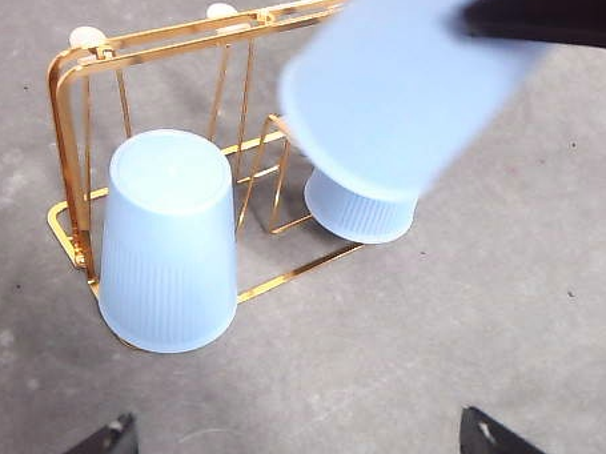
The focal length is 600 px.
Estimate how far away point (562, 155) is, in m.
0.596
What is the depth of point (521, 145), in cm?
58.9
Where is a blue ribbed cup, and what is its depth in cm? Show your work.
Pixel: (167, 300)
Opposite edges: (167, 131), (167, 352)
Span in the image = 352 - 131 = 221 px
Real span ≈ 12.6 cm
Depth = focal length · real span / span in the image = 600 · 12.6 / 221 = 34.2 cm
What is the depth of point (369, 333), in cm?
44.1
